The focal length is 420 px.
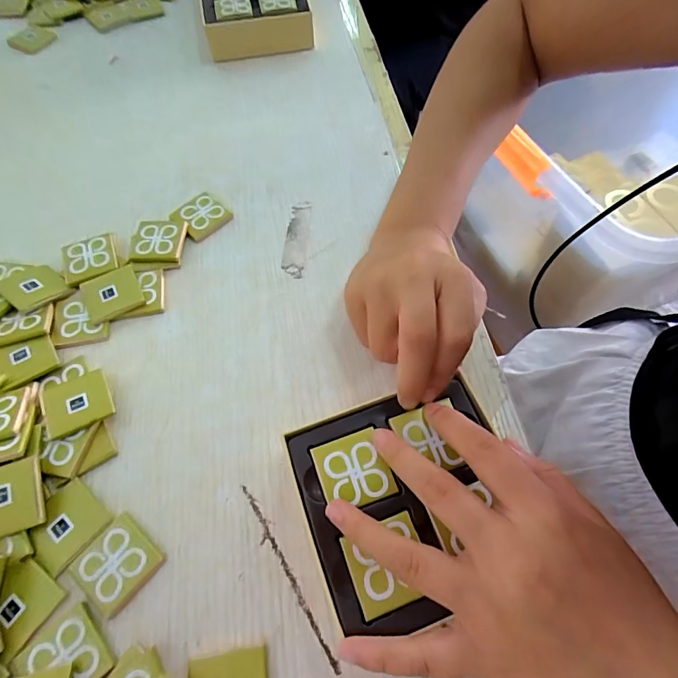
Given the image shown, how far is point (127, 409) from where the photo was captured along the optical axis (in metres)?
0.27

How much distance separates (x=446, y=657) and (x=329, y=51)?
492 millimetres

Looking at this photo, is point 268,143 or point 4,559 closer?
point 4,559

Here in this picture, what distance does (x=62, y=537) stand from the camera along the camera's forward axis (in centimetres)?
23.1

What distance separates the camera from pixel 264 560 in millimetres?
227

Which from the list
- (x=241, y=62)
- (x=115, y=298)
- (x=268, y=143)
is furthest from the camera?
(x=241, y=62)

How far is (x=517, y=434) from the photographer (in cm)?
25.2

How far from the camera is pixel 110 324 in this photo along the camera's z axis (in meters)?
0.29

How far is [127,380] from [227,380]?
0.207 ft

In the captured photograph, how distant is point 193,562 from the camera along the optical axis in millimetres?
227

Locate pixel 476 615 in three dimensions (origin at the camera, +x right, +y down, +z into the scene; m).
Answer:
(0.054, 0.108, 0.164)

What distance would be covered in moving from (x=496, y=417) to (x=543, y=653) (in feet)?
0.40

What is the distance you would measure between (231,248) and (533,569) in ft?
0.90

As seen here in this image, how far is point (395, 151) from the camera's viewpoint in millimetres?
366

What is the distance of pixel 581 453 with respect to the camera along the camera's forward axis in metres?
0.35

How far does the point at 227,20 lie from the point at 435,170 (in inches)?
11.03

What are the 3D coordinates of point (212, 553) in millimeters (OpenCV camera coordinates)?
(-68, 115, 229)

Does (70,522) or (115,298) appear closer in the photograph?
(70,522)

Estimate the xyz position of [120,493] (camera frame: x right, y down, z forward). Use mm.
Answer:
(-123, 87, 242)

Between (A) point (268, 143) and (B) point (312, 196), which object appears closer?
(B) point (312, 196)

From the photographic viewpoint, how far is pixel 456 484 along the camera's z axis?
184 millimetres

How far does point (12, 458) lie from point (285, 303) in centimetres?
17.8

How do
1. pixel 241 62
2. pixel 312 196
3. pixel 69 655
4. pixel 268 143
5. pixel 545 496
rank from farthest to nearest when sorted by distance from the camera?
pixel 241 62 > pixel 268 143 > pixel 312 196 > pixel 69 655 > pixel 545 496
